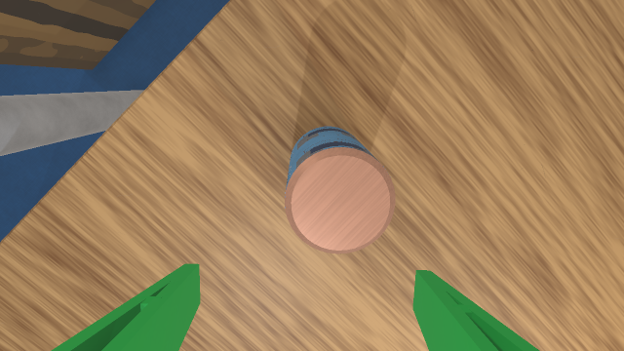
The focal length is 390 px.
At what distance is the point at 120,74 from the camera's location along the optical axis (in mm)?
1149

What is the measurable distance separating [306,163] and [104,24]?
1.00 meters

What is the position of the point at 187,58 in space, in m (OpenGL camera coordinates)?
(-0.103, 0.096, -0.325)

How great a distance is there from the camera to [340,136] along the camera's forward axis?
0.891 feet

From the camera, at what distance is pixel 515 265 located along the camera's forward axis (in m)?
0.38

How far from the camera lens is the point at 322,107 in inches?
13.27

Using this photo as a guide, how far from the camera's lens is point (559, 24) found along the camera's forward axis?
1.072 feet

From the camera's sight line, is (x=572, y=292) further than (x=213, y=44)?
Yes

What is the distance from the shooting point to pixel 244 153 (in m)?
0.34

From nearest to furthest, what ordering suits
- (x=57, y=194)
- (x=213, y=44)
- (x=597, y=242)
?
(x=213, y=44), (x=57, y=194), (x=597, y=242)

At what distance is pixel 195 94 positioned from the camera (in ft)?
1.09

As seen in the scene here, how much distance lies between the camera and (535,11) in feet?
1.06

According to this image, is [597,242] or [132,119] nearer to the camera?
[132,119]

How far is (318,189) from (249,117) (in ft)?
0.45

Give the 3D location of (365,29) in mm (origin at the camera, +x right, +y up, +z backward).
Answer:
(44, 120, -324)

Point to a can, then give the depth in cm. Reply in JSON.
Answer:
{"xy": [337, 192], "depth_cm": 22.8}

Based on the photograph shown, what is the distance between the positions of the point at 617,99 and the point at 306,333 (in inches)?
13.91

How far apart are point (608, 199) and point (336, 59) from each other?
28.2 centimetres
